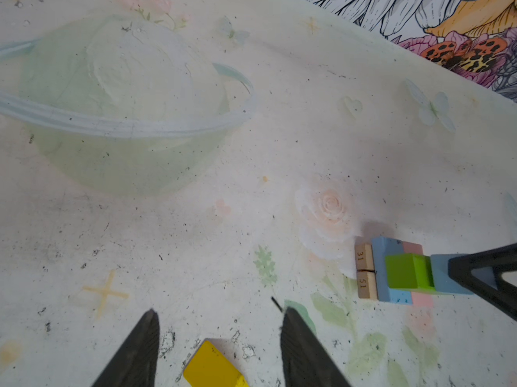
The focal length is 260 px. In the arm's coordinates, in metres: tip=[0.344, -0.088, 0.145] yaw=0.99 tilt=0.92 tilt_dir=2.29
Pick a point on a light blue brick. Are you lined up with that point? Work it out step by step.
Light blue brick: pixel (391, 295)
Spot straight below the gripper: (163, 312)
Error right in the picture ≈ 0.214 m
Error up in the picture ≈ 0.010 m
Picture right, in the arm's axes = (cos(yaw), sin(yaw)) = (cos(0.99), sin(0.99)) = (0.549, 0.836)
Picture up, in the arm's axes = (-sin(yaw), cos(yaw)) = (-0.836, 0.549)
Move = error right * picture right + error up * picture up = 0.214 * (0.549, 0.836) + 0.010 * (-0.836, 0.549) = (0.109, 0.184) m
Goal = tip + move = (0.344, -0.088) + (0.109, 0.184) = (0.453, 0.096) m
Distance to move = sqrt(0.109^2 + 0.184^2) = 0.214 m
Lined up (within 0.02 m)? 0.214 >= 0.02, so no
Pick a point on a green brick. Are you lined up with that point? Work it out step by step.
Green brick: pixel (408, 271)
Spot straight below the gripper: (163, 312)
Error right in the picture ≈ 0.212 m
Error up in the picture ≈ 0.029 m
Picture right, in the arm's axes = (cos(yaw), sin(yaw)) = (cos(0.99), sin(0.99)) = (0.549, 0.836)
Picture up, in the arm's axes = (-sin(yaw), cos(yaw)) = (-0.836, 0.549)
Move = error right * picture right + error up * picture up = 0.212 * (0.549, 0.836) + 0.029 * (-0.836, 0.549) = (0.092, 0.193) m
Goal = tip + move = (0.344, -0.088) + (0.092, 0.193) = (0.436, 0.105) m
Distance to move = sqrt(0.092^2 + 0.193^2) = 0.214 m
Lined up (within 0.02 m)? 0.214 >= 0.02, so no
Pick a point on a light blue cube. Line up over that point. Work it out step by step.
Light blue cube: pixel (444, 275)
Spot straight below the gripper: (163, 312)
Error right in the picture ≈ 0.225 m
Error up in the picture ≈ 0.025 m
Picture right, in the arm's axes = (cos(yaw), sin(yaw)) = (cos(0.99), sin(0.99)) = (0.549, 0.836)
Picture up, in the arm's axes = (-sin(yaw), cos(yaw)) = (-0.836, 0.549)
Move = error right * picture right + error up * picture up = 0.225 * (0.549, 0.836) + 0.025 * (-0.836, 0.549) = (0.103, 0.202) m
Goal = tip + move = (0.344, -0.088) + (0.103, 0.202) = (0.447, 0.114) m
Distance to move = sqrt(0.103^2 + 0.202^2) = 0.227 m
Lined up before the move (within 0.02 m)? 0.227 >= 0.02, so no
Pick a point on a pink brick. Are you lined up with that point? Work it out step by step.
Pink brick: pixel (421, 299)
Spot straight below the gripper: (163, 312)
Error right in the picture ≈ 0.256 m
Error up in the picture ≈ 0.007 m
Picture right, in the arm's axes = (cos(yaw), sin(yaw)) = (cos(0.99), sin(0.99)) = (0.549, 0.836)
Picture up, in the arm's axes = (-sin(yaw), cos(yaw)) = (-0.836, 0.549)
Move = error right * picture right + error up * picture up = 0.256 * (0.549, 0.836) + 0.007 * (-0.836, 0.549) = (0.135, 0.218) m
Goal = tip + move = (0.344, -0.088) + (0.135, 0.218) = (0.479, 0.130) m
Distance to move = sqrt(0.135^2 + 0.218^2) = 0.256 m
Lined up (within 0.02 m)? 0.256 >= 0.02, so no
